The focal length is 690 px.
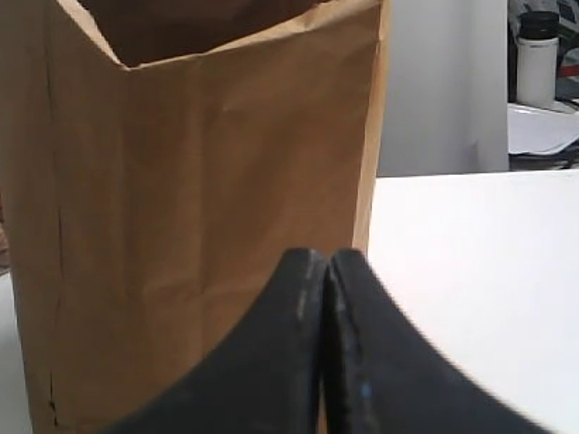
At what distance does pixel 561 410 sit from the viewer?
0.411 metres

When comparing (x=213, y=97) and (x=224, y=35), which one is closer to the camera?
(x=213, y=97)

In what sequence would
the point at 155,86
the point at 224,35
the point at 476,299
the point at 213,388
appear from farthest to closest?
1. the point at 476,299
2. the point at 224,35
3. the point at 155,86
4. the point at 213,388

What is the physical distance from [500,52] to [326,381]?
0.824 m

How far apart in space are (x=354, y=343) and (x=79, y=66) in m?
0.207

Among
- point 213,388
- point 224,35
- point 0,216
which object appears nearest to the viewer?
point 213,388

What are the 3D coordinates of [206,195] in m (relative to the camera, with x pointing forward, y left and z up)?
(0.278, 0.033, 0.009)

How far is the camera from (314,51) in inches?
10.47

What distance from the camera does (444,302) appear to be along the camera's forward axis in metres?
0.513

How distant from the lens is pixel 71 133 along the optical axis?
276 mm

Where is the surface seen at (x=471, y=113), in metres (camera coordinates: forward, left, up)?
(0.900, -0.240, 0.136)

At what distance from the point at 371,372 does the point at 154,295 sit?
21.9cm

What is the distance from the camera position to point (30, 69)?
28.5 cm

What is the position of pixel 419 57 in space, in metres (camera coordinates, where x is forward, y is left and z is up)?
(0.868, -0.166, 0.204)

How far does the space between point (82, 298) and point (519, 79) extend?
1263 millimetres

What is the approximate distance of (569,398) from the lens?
0.419m

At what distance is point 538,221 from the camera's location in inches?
24.06

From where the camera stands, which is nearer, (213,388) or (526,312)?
(213,388)

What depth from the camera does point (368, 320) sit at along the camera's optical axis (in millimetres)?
91

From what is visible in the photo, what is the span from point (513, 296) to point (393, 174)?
441 millimetres

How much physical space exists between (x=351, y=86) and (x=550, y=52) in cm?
123.3

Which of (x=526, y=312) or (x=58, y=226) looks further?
(x=526, y=312)

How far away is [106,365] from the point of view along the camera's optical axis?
309 mm
